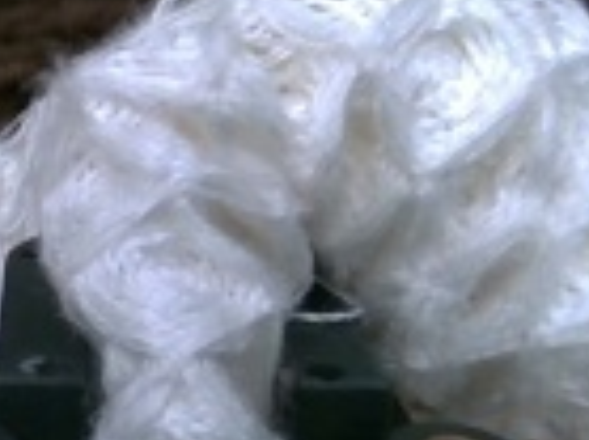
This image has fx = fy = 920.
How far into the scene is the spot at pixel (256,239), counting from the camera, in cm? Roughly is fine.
That's 8cm.
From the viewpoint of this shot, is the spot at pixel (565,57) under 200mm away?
Yes
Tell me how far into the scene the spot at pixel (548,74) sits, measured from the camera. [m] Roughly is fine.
Close to 0.08m.
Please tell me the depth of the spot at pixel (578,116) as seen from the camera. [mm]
Depth: 82mm.
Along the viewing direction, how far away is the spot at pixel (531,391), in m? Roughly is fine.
It's 0.09m away.
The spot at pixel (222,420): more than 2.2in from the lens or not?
Yes
